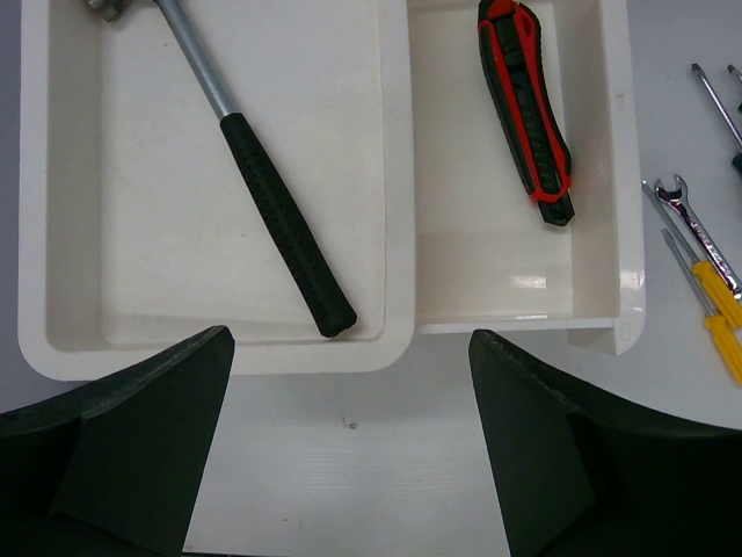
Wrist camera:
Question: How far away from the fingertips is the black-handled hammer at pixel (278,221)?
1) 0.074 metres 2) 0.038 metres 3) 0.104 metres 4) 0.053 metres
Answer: 3) 0.104 metres

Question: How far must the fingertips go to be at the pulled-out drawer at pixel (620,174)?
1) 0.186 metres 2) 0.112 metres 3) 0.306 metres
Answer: 1) 0.186 metres

